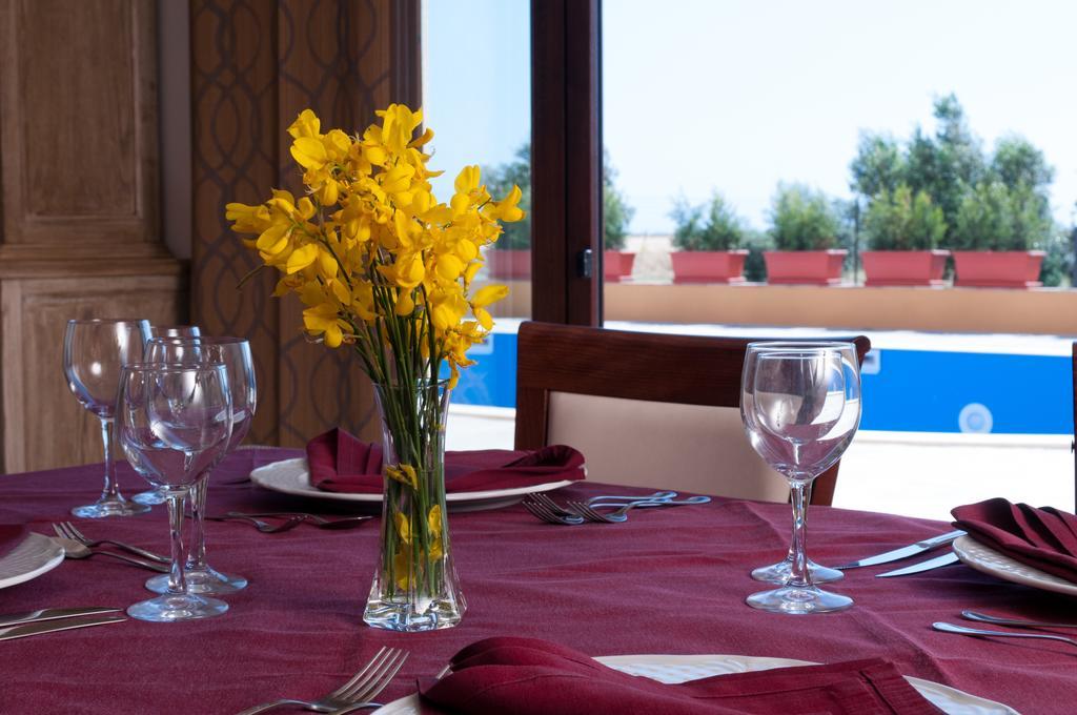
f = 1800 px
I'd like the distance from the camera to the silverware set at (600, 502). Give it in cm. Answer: about 150.9 cm
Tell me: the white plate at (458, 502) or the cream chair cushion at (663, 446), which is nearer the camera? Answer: the white plate
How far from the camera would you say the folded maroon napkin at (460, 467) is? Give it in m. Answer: about 1.594 m
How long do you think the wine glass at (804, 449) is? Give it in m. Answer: about 0.181 m
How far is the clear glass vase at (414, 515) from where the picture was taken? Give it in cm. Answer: about 119.1 cm
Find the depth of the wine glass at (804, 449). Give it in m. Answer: about 1.229 m
